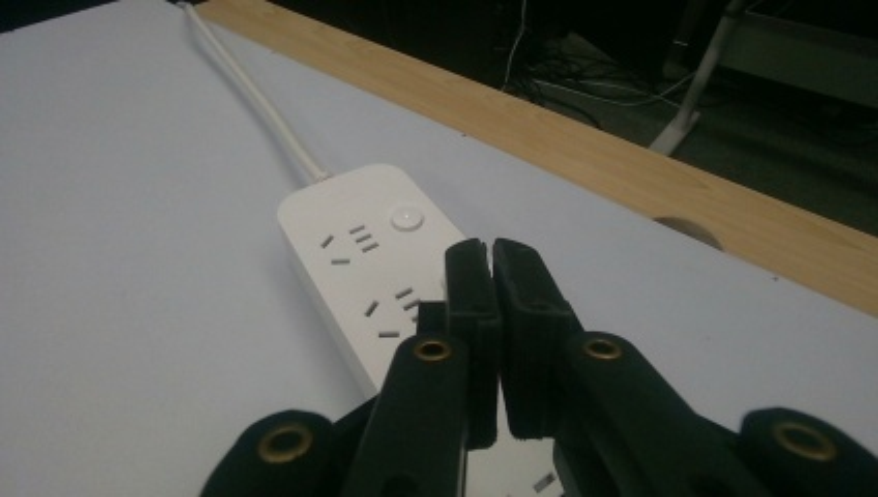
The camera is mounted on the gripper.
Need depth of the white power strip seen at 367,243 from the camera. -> 19.7 cm.
